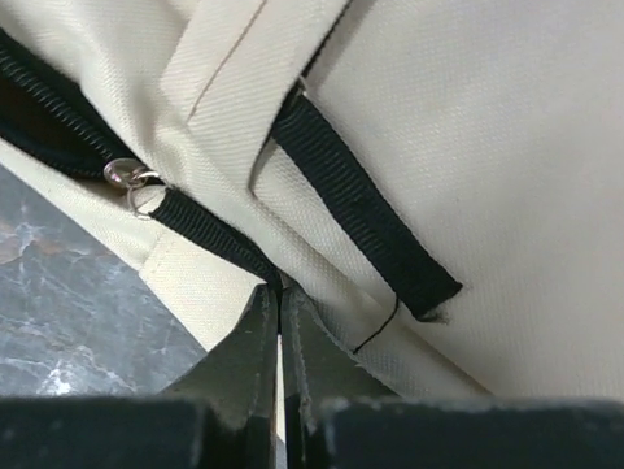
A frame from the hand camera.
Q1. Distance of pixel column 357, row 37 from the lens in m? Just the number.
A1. 0.147

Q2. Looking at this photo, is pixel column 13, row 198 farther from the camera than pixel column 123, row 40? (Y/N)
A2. Y

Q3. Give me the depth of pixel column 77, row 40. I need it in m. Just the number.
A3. 0.136

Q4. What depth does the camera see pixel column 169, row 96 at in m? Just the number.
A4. 0.140

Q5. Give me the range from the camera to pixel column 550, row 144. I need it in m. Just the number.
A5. 0.150

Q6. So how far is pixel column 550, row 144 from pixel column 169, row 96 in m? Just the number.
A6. 0.100

